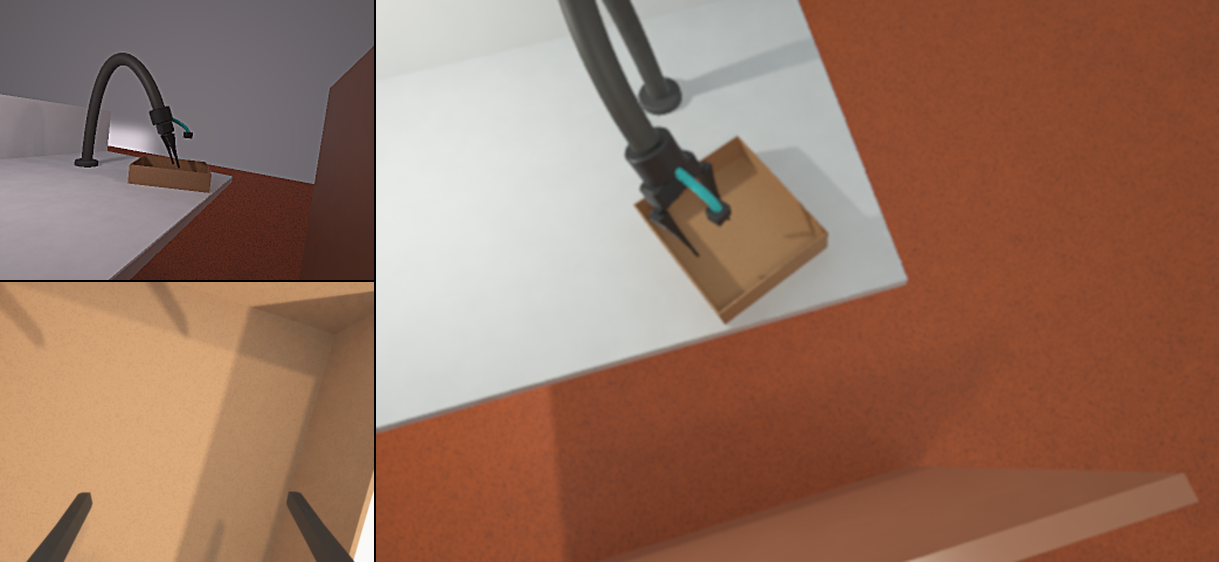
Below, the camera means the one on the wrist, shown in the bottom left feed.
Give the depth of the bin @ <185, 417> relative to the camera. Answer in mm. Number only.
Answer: 158
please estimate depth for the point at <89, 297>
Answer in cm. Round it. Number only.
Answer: 15
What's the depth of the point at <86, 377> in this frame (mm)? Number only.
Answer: 155
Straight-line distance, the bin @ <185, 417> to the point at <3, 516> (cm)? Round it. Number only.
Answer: 13
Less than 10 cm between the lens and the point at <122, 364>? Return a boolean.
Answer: false
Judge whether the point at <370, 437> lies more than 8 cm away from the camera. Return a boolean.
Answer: true
